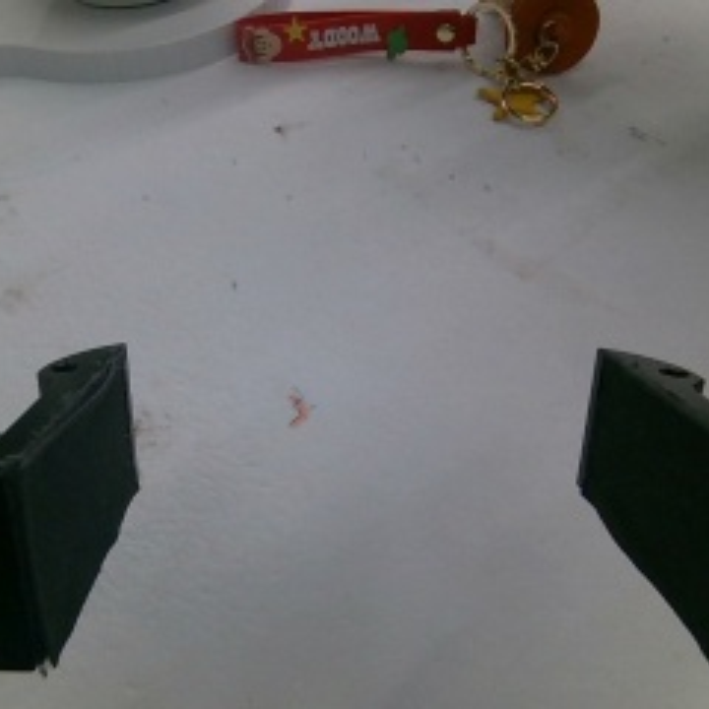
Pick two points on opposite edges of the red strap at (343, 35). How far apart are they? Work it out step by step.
Actual span ≈ 10.9 cm
Edges: (237, 37), (473, 33)
Apparent span = sqrt((473 - 237)^2 + (37 - 33)^2) = 236 px
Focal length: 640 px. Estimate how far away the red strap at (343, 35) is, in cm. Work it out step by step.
Depth = focal length * actual span / apparent span = 640 * 10.9 / 236 = 29.6 cm
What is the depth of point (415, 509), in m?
0.17
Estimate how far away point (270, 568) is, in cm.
15.8
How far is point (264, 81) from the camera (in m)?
0.30
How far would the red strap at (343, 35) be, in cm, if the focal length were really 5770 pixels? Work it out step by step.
Depth = focal length * actual span / apparent span = 5770 * 10.9 / 236 = 266.5 cm
